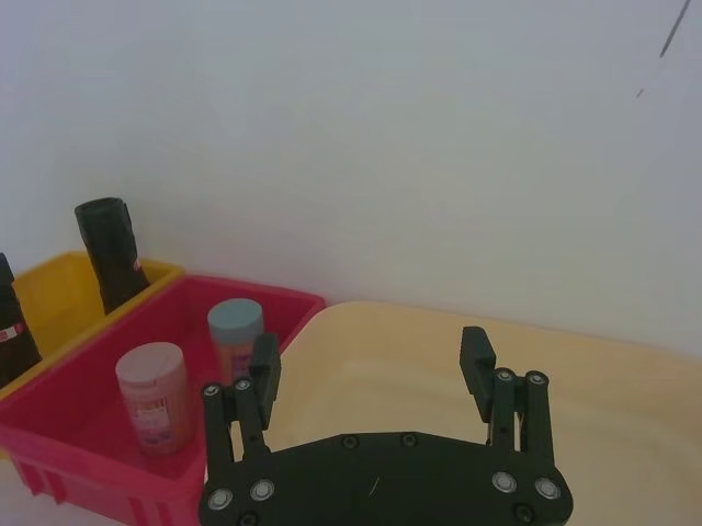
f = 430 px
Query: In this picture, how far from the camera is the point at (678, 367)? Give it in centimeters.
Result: Around 34.6 centimeters.
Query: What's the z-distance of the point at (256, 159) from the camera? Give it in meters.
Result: Maybe 0.428 meters.
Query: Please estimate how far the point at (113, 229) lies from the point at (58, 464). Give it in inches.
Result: I'd say 9.1 inches.
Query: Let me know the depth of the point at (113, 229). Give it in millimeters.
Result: Close to 427 millimeters.
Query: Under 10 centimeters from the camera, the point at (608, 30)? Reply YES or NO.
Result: NO
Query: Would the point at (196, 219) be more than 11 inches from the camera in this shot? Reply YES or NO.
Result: YES
